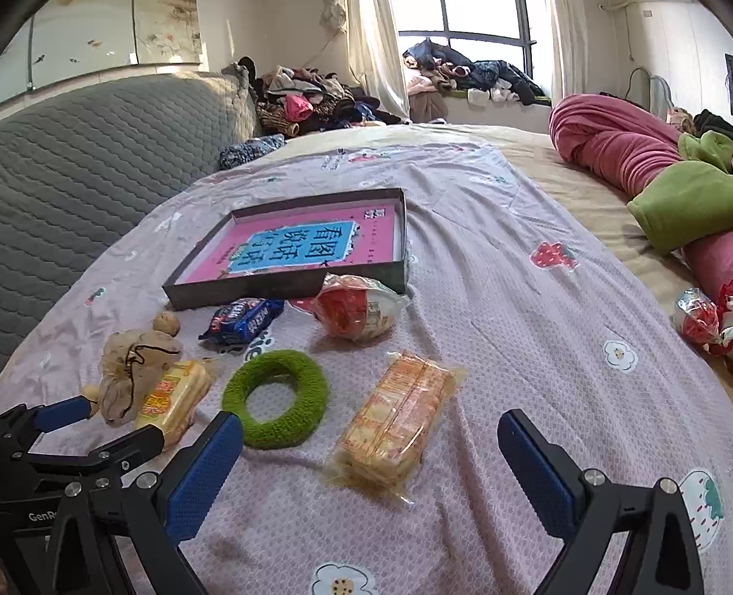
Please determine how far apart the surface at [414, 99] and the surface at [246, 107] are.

148.4 cm

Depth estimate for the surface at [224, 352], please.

I'd estimate 26.6 cm.

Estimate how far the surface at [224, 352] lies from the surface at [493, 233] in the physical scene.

Roughly 34.9 cm.

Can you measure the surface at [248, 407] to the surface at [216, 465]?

Approximately 13.0 cm.

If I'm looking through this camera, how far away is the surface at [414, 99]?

Its depth is about 224.5 cm.

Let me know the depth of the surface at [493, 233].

I'd say 37.6 cm.

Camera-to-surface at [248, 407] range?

The camera is 20.3 cm from the surface at [248, 407].

